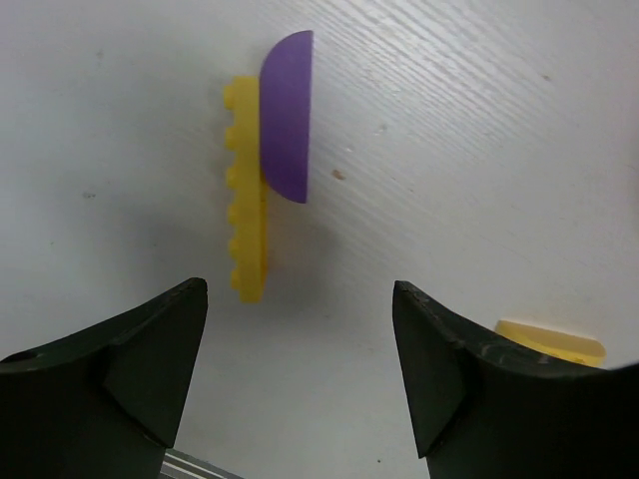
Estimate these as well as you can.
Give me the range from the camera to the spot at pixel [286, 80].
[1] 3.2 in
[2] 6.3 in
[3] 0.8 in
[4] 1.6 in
2
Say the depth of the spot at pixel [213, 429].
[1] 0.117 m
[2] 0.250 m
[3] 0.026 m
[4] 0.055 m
2
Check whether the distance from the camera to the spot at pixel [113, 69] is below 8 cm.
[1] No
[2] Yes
1
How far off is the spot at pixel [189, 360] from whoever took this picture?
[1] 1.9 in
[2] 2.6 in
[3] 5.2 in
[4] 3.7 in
3
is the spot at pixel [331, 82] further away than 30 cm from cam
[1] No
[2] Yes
1
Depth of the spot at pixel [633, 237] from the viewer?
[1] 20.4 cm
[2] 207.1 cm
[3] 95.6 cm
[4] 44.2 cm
1
